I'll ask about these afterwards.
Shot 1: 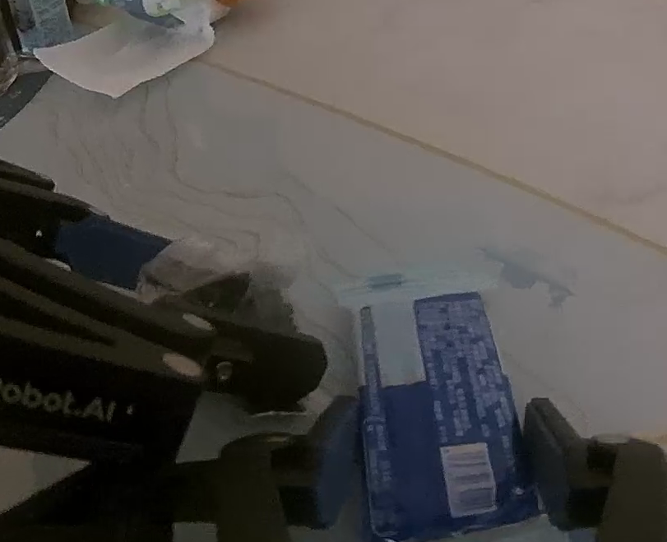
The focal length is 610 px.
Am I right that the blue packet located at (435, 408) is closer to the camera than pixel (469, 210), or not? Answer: Yes
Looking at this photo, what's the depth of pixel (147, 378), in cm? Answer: Approximately 9.4cm
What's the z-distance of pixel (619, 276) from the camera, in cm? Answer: Approximately 19.7cm
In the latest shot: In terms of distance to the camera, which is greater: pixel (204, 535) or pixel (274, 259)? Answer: Pixel (274, 259)
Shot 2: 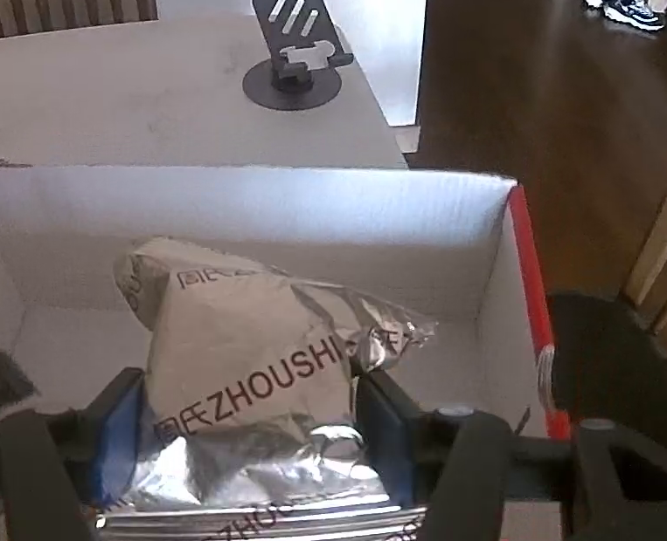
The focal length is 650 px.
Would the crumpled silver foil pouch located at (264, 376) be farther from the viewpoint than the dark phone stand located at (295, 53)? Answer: No
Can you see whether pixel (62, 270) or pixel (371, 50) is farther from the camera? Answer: Pixel (371, 50)
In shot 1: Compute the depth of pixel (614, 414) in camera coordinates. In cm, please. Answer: Approximately 16.2cm
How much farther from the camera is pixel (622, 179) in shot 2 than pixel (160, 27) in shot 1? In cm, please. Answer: 124.7cm
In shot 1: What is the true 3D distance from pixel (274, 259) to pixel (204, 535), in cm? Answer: Approximately 10.5cm
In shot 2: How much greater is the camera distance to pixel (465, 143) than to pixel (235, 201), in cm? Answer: Approximately 137.9cm
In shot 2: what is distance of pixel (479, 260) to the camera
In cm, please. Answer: Approximately 33.3cm
